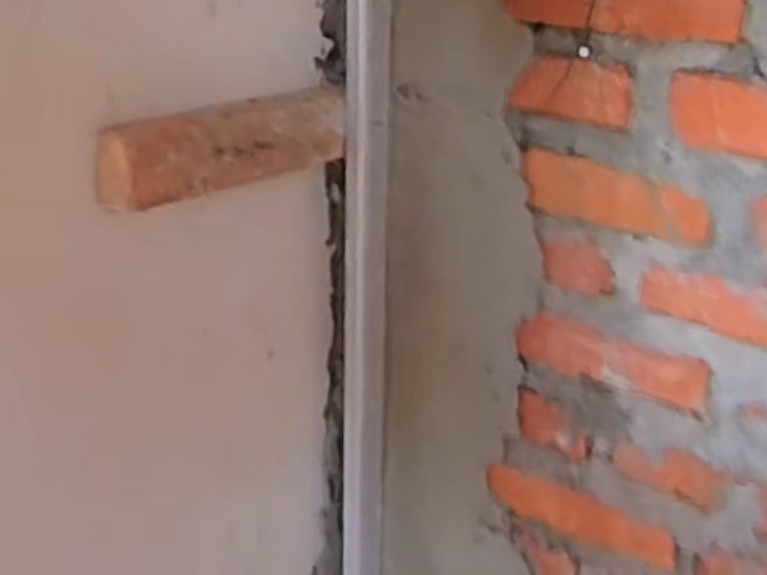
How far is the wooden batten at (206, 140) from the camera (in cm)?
79.9
